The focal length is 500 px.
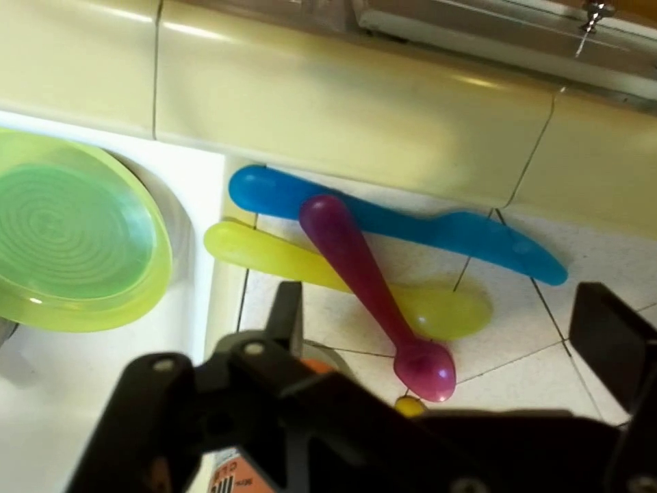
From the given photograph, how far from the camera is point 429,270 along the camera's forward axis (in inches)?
10.13

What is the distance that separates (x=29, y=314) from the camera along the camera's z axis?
0.419 m

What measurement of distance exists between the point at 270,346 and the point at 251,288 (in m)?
0.147

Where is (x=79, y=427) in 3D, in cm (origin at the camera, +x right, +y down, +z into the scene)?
(-28.6, 20.8, 58.6)

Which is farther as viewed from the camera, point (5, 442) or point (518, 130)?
point (5, 442)

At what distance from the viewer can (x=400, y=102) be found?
0.199 meters

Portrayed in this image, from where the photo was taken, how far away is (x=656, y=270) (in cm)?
26.0

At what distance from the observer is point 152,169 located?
23.6 centimetres

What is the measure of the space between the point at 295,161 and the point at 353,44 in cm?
5.2

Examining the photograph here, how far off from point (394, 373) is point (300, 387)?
0.712 feet

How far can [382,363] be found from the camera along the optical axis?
0.973 feet

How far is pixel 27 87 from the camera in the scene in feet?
0.640

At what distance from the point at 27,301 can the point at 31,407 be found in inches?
8.86

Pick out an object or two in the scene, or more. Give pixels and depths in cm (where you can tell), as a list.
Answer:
- white sink (71, 383): 55.4 cm
- yellow spoon (276, 256): 24.6 cm
- blue knife (406, 230): 23.9 cm
- light-green plate (68, 225): 38.1 cm
- orange-labelled bottle (239, 476)
- pale tiled countertop (626, 261): 25.6 cm

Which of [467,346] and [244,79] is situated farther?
[467,346]

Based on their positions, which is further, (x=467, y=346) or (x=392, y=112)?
(x=467, y=346)

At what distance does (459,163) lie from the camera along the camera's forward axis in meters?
0.215

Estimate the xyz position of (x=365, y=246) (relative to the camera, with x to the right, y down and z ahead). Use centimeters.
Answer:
(1.7, 0.0, 23.3)
